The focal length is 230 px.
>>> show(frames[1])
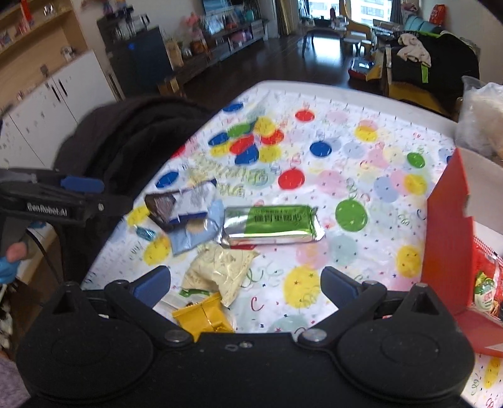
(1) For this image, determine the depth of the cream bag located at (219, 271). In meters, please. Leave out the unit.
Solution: 0.230
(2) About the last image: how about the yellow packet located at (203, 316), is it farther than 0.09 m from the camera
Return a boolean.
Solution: true
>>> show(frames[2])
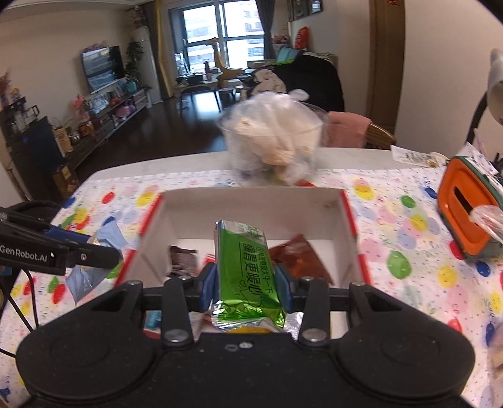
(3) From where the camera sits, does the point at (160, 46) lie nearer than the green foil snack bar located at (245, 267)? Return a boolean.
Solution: false
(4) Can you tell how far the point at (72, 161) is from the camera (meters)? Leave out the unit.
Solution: 2.052
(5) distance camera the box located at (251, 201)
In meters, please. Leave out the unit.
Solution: 0.349
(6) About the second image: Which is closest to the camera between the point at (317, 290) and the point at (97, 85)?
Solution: point at (317, 290)
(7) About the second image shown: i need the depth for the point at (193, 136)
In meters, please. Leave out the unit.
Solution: 2.588
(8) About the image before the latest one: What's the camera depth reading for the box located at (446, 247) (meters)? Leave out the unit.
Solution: 0.177
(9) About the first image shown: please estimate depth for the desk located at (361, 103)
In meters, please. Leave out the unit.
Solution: 0.451
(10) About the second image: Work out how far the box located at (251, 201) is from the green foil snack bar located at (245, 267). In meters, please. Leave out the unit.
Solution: 0.214
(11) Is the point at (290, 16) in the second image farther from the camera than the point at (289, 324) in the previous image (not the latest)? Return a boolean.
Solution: true
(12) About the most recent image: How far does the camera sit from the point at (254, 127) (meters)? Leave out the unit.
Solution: 0.383
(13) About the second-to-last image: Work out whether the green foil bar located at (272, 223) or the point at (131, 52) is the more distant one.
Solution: point at (131, 52)
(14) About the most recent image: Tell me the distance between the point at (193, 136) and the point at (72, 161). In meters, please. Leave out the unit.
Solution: 1.477
